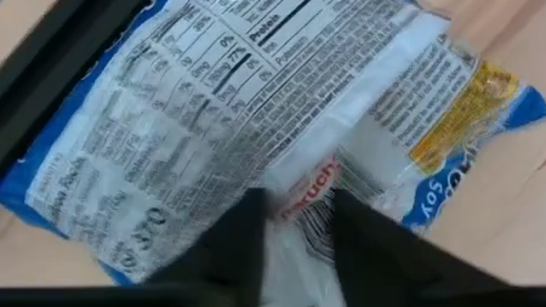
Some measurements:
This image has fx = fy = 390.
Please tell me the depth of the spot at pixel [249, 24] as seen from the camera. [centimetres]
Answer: 10.4 centimetres
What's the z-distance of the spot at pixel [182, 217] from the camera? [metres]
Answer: 0.108 metres
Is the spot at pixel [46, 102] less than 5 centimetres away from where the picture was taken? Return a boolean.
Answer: False
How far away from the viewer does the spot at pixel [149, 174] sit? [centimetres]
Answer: 10.7 centimetres
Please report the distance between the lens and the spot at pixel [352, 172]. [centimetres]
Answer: 10.8 centimetres
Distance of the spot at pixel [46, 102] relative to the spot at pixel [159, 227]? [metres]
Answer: 0.056 metres
